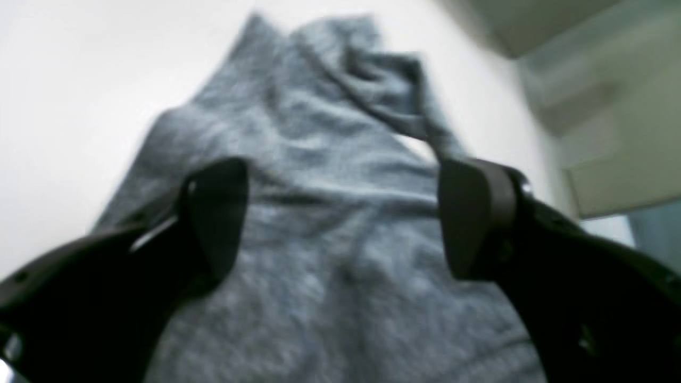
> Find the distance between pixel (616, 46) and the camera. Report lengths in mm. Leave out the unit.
551
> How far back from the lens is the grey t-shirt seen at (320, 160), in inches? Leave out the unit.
7
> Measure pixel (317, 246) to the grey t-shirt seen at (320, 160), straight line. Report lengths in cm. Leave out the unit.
5
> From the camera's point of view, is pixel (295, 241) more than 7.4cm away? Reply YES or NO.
YES
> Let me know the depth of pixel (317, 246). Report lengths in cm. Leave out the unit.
15
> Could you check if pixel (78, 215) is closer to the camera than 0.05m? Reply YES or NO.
NO
